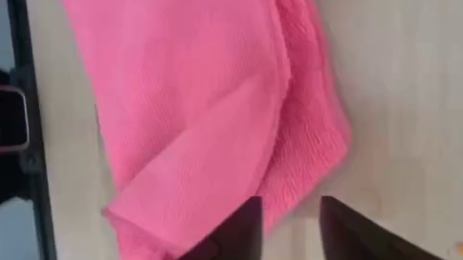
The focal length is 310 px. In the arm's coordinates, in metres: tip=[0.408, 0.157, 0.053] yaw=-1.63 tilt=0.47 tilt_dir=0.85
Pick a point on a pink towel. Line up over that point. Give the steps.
Pink towel: pixel (225, 129)
Going straight down, the gripper lands at: (327, 182)
Gap right in the image ~ -0.051 m
Gap up in the image ~ 0.027 m
Image right, in the arm's axes = (cos(yaw), sin(yaw)) = (cos(-1.63), sin(-1.63)) = (-0.059, -0.998)
Image up, in the arm's axes = (-sin(yaw), cos(yaw)) = (0.998, -0.059)
Move = gap right * image right + gap up * image up = -0.051 * (-0.059, -0.998) + 0.027 * (0.998, -0.059) = (0.030, 0.049) m
Target = tip + move = (0.408, 0.157) + (0.030, 0.049) = (0.438, 0.206) m
Length of the move = sqrt(0.030**2 + 0.049**2) = 0.057 m
Lined up before the move (within 0.02 m)? 0.057 >= 0.02, so no
